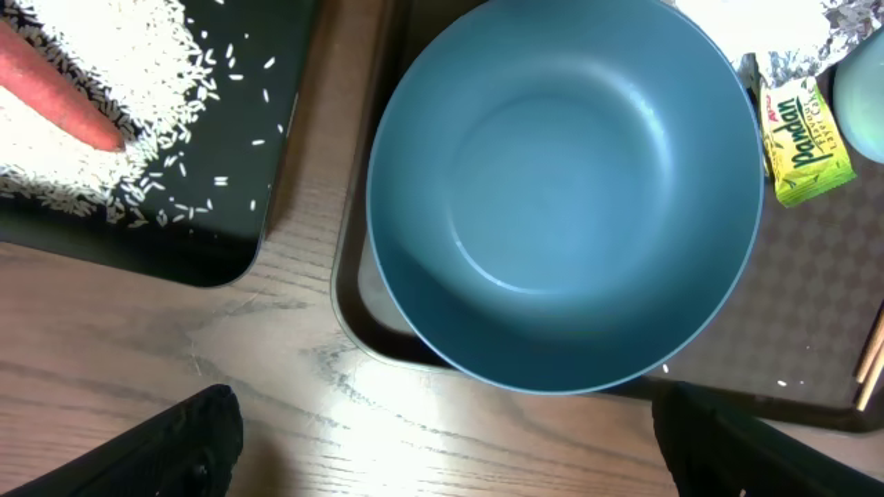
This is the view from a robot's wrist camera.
the carrot camera depth - 20.7 centimetres
the black tray at (788, 333) left/right of gripper - right
the bowl at (567, 174) separation from fingertips - 19.8 centimetres
